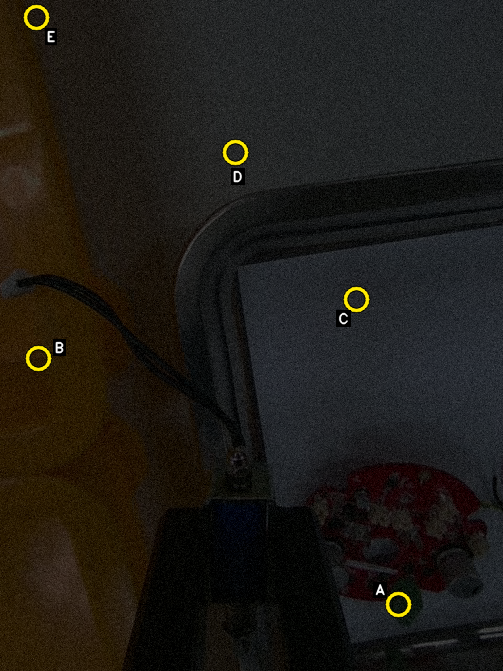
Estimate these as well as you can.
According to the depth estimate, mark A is 0.204 metres from the camera.
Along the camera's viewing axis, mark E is 0.156 metres out.
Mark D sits 0.168 metres from the camera.
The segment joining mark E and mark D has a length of 0.090 metres.
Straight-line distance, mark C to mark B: 0.143 metres.
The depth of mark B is 0.182 metres.
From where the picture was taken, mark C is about 0.181 metres away.
